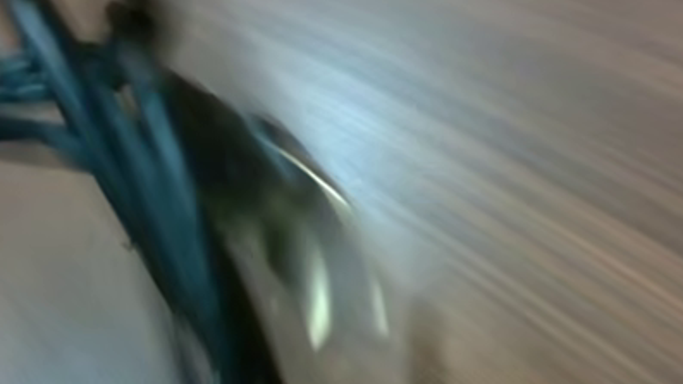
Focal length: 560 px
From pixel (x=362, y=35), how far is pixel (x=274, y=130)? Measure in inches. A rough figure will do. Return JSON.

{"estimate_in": 3}

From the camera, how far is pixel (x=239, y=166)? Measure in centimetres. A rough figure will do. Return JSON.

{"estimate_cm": 30}

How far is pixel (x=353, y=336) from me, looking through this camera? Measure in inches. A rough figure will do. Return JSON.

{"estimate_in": 10}

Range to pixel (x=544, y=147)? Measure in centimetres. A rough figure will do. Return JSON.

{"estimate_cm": 25}

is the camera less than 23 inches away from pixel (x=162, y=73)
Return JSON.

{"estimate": true}

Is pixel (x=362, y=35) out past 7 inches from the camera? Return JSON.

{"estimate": true}

